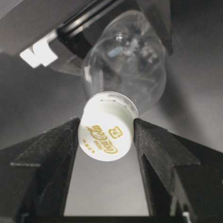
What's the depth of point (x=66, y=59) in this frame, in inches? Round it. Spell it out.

Ten inches.

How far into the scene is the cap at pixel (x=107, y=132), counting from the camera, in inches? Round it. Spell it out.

Six inches.

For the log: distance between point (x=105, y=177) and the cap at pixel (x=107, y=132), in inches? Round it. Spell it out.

Eleven inches.

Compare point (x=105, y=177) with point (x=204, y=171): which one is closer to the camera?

Point (x=204, y=171).

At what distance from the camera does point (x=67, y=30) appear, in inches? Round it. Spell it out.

Ten inches.

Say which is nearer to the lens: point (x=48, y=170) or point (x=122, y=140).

Point (x=48, y=170).

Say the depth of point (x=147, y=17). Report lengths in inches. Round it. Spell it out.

Ten inches.

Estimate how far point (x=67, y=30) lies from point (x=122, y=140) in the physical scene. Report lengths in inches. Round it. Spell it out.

Five inches.

